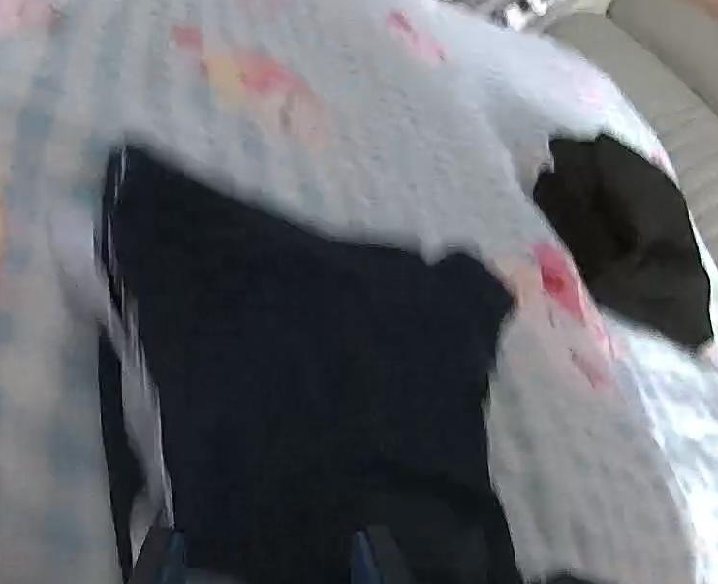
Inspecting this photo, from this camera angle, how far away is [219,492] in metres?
0.154

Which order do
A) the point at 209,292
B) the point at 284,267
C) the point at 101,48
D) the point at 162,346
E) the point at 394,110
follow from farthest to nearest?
the point at 394,110, the point at 101,48, the point at 284,267, the point at 209,292, the point at 162,346

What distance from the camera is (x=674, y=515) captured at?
382 millimetres

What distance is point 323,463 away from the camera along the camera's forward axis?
18.4 cm

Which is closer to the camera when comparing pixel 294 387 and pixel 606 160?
pixel 294 387

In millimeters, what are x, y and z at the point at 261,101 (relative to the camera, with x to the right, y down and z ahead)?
(-61, -128, 379)

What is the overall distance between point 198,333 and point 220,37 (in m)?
0.319

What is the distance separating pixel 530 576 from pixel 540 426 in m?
0.106

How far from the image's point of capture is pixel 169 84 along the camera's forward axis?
32.0cm

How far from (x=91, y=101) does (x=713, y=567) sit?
1.825 feet

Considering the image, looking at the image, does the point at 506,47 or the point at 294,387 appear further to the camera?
the point at 506,47

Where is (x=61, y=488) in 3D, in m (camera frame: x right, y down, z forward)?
(-0.076, 0.050, 0.134)

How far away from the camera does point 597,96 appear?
1041 millimetres

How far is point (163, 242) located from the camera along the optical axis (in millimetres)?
207

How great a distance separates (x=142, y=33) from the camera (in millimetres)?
348

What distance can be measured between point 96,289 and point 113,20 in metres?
0.244

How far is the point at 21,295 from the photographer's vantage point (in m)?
0.160

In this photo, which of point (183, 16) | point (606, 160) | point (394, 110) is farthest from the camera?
point (606, 160)

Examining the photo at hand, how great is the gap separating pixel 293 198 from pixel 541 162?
0.571 m

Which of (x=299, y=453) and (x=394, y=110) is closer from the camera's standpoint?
(x=299, y=453)

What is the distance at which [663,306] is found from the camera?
632mm

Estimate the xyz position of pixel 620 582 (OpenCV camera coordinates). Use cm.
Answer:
(15.8, 15.7, 29.1)

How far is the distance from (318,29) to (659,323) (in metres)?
0.495
